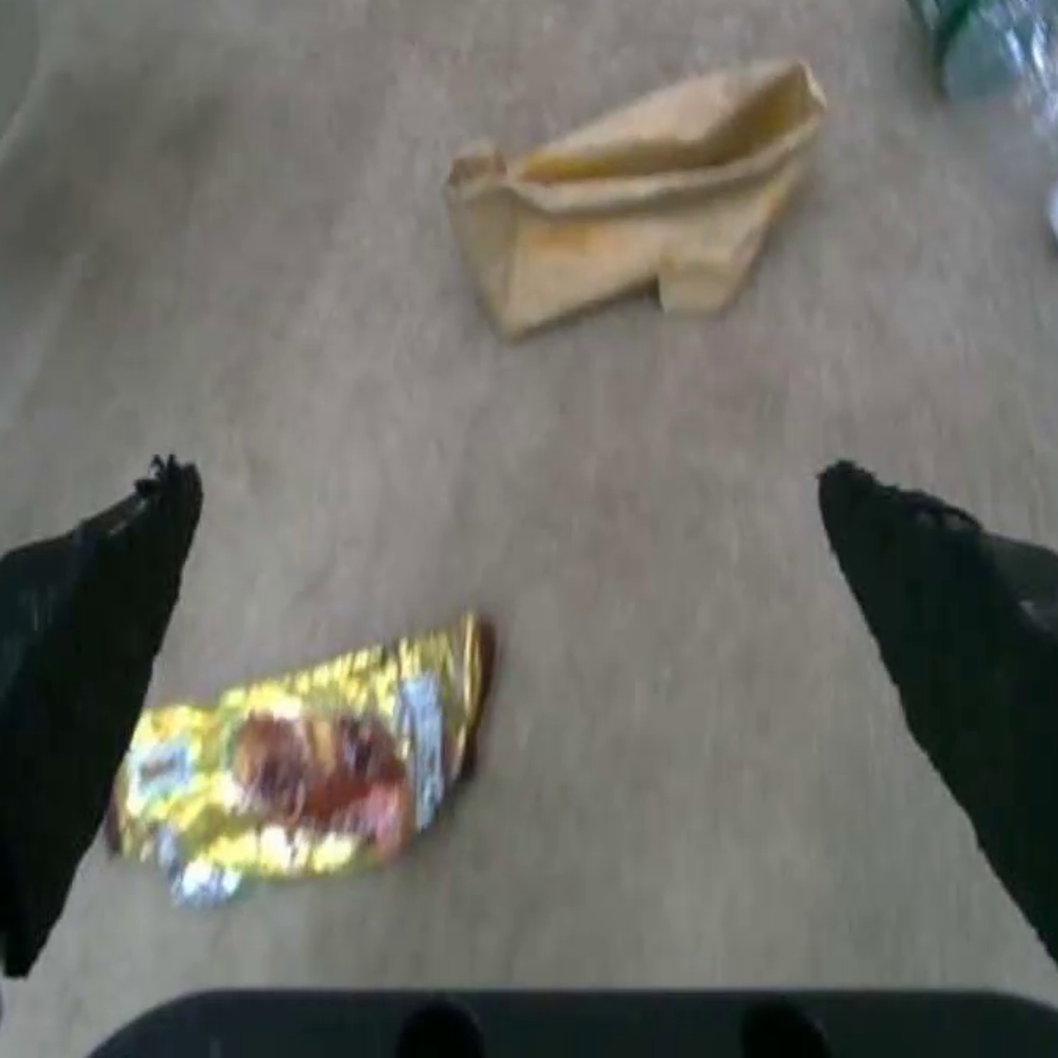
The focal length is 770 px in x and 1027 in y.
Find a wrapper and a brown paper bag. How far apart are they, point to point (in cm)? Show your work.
Wrapper: pixel (316, 769), depth ~ 36.2 cm
Brown paper bag: pixel (672, 187), depth ~ 38.4 cm
Difference in the image plane ~ 27.7 cm
Depth difference = 38.4 - 36.2 = 2.2 cm
Total distance = sqrt(difference in the image plane**2 + depth difference**2) = sqrt(27.7**2 + 2.2**2) = 27.8 cm
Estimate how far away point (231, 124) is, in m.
0.573
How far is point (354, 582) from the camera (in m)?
0.405
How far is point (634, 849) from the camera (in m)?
0.322
